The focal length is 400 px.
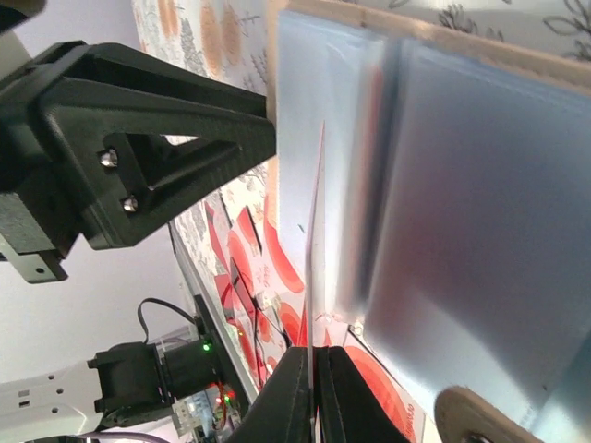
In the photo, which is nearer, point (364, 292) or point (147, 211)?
point (364, 292)

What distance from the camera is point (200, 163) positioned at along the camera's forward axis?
172 millimetres

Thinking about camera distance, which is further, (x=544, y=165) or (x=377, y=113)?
(x=377, y=113)

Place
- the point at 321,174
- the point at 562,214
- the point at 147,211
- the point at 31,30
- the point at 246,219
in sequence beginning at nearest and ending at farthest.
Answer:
the point at 562,214 → the point at 321,174 → the point at 147,211 → the point at 246,219 → the point at 31,30

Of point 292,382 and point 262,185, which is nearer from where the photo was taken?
point 292,382

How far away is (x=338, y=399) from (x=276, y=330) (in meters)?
0.20

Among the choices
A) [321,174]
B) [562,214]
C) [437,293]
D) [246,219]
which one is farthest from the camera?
[246,219]

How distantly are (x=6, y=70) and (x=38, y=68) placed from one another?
0.01m

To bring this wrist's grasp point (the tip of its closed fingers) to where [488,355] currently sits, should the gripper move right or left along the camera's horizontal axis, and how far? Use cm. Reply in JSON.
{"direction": "right", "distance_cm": 3.6}

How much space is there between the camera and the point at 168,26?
0.35 meters

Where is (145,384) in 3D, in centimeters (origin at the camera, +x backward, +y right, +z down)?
(-44.8, -16.8, 18.3)

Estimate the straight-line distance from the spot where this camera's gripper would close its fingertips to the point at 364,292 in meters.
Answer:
0.04

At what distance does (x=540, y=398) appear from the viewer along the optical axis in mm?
74

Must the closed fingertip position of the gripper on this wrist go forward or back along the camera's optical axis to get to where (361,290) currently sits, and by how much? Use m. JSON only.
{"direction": "forward", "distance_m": 0.035}

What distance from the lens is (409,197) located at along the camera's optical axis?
3.79 inches

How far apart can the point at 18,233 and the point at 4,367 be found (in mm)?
760

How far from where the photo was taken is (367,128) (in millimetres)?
103

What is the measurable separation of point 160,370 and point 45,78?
401 millimetres

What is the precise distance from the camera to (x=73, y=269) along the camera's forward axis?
0.70 meters

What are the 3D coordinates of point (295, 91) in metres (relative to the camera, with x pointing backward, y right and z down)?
(-0.132, 0.000, -0.043)

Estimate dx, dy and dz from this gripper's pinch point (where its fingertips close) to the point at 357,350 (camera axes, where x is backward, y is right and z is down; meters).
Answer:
(-0.067, 0.020, 0.018)

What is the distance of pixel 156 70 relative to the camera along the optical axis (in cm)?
16.7

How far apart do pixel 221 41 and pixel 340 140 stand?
0.502 feet

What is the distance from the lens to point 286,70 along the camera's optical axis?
13.4 cm

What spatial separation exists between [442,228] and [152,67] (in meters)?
0.14

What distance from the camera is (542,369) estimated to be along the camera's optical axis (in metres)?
0.07

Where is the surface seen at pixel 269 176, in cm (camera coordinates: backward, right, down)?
(-20.5, -1.3, -2.3)
